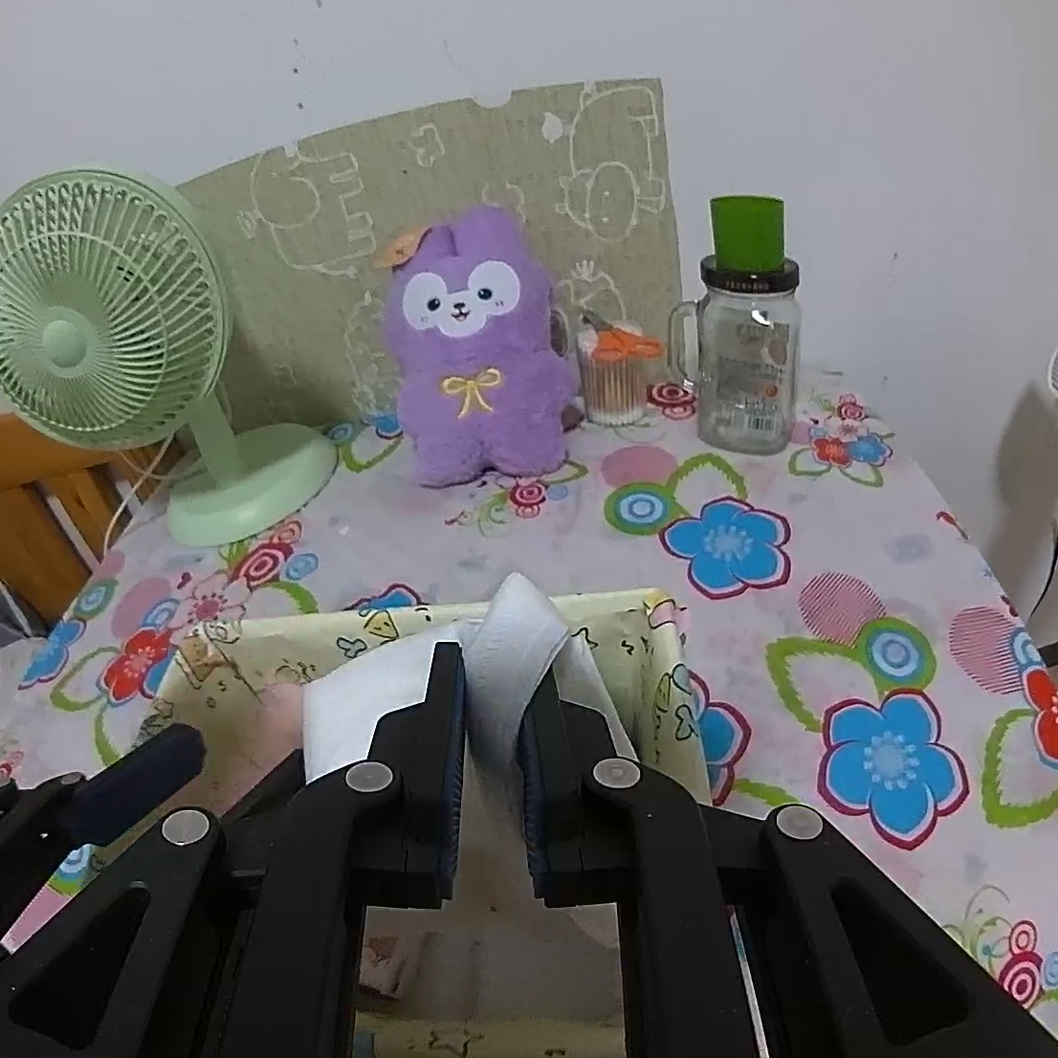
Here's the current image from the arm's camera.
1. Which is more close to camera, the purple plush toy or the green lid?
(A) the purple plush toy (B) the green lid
B
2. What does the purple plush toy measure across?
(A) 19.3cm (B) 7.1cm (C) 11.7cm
C
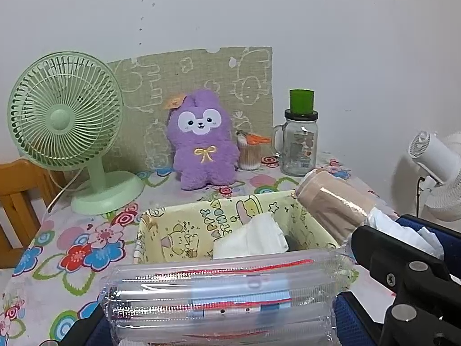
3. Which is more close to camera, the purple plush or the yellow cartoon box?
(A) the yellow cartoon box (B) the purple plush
A
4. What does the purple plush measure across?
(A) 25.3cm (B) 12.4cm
B
